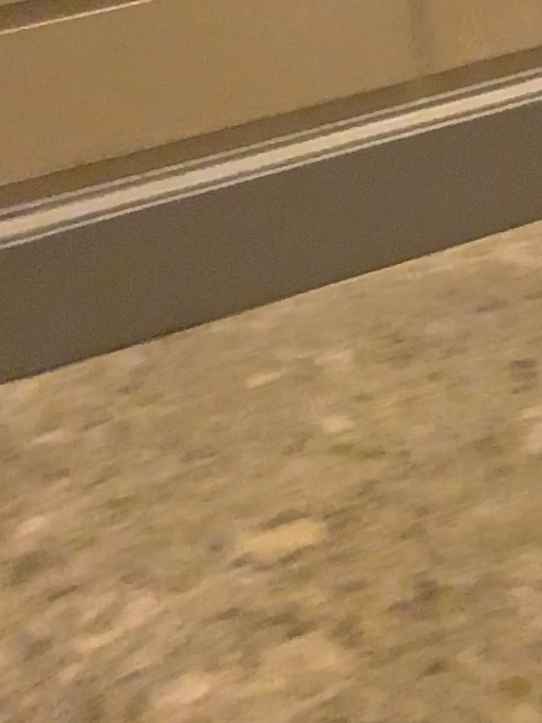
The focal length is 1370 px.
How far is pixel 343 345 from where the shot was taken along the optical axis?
249 centimetres

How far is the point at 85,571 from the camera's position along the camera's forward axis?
77.2 inches

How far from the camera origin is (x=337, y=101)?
2.75 metres

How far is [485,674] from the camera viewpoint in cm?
160

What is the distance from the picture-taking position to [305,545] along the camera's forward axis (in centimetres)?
192

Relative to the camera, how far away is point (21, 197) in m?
2.60

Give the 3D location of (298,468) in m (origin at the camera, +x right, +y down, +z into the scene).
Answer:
(0.04, 0.17, 2.12)

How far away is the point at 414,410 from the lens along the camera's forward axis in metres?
2.22

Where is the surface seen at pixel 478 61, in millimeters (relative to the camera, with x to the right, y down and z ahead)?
(428, -614, 2826)

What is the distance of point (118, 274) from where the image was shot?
2659 millimetres

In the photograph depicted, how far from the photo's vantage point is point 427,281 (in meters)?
2.71

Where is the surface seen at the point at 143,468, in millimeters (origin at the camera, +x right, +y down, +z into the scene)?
(-203, 171, 2208)
